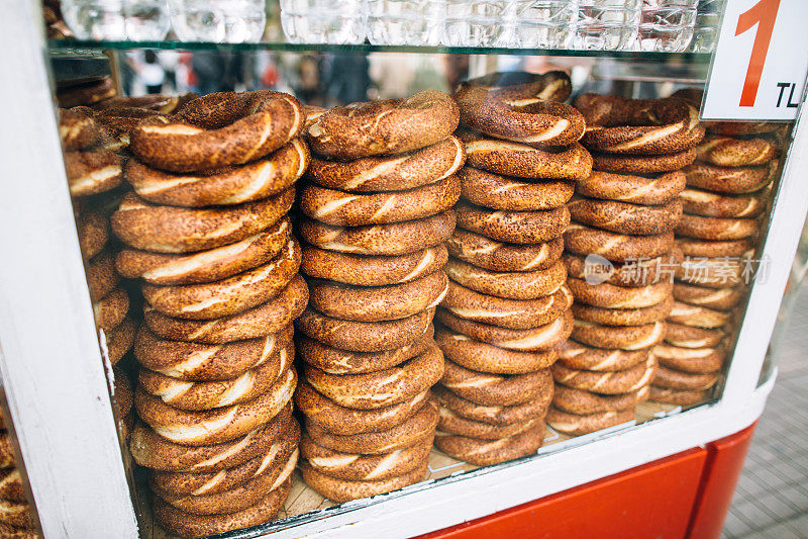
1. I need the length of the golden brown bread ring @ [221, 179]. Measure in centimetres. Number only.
15.2
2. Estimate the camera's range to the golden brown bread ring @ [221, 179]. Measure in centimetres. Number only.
53.6
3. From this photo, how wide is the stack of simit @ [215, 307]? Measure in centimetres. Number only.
15.1
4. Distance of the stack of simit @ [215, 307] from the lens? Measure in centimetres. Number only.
56.5
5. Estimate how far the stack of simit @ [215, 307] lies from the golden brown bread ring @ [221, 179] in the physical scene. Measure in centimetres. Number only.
11.8
